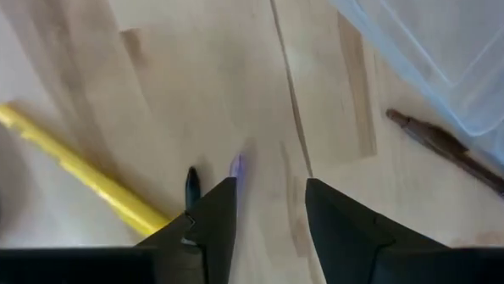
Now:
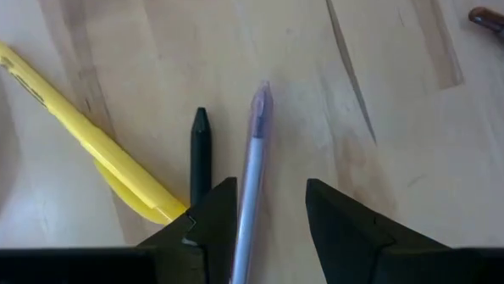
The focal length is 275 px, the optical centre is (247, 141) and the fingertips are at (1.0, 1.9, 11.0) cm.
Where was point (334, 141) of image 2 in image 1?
[287, 191]
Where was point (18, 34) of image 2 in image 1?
[19, 97]
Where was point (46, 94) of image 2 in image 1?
[60, 155]
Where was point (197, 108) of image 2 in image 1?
[189, 168]
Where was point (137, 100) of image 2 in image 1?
[139, 156]
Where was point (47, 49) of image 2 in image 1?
[50, 112]
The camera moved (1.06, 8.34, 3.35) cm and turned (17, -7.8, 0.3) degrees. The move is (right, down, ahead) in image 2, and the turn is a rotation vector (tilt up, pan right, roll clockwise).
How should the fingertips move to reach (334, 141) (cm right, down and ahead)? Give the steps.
Same point in image 1: (287, 191)
Lens distortion: small
Without the rotation = (287, 191) rotated by (-17, 7.8, -0.3) degrees = (334, 286)
Parallax in y = 286 − 141 = 145 px
Pixels from centre = 286 − 141 = 145 px
Depth = (focal length × move down − pixels from centre × move ahead) / parallax = (275 × 8.34 − 145 × 3.35) / 145 = (2293.5 − 485.75) / 145 = 1807.75 / 145 = 12.5 cm
Right of the camera = (x − centre x) × depth / focal length = (334 − 247) × 12.5 / 275 = 4.0 cm
Down from the camera = (y − centre y) × depth / focal length = (141 − 141) × 12.5 / 275 = 0.0 cm
Offset = (right, down, depth) − fingertips = (4.0, 0.0, 12.5) − (1.0, 1.9, 11.0) = (3.0, -1.9, 1.5) cm
Between the fingers? no
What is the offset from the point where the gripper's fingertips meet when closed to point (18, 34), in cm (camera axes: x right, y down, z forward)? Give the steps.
Same point in image 1: (19, 97)
Lens distortion: small
Without the rotation = (19, 97) rotated by (-17, 7.8, -0.3) degrees = (76, 181)
Parallax in y = 181 − 34 = 147 px
Pixels from centre = 181 − 141 = 40 px
Depth = (focal length × move down − pixels from centre × move ahead) / parallax = (275 × 8.34 − 40 × 3.35) / 147 = (2293.5 − 134) / 147 = 2159.5 / 147 = 14.7 cm
Right of the camera ≈ -12.4 cm
Down from the camera ≈ -5.8 cm
Offset = (right, down, depth) − fingertips = (-12.4, -5.8, 14.7) − (1.0, 1.9, 11.0) = (-13.4, -7.7, 3.7) cm
Between the fingers? no
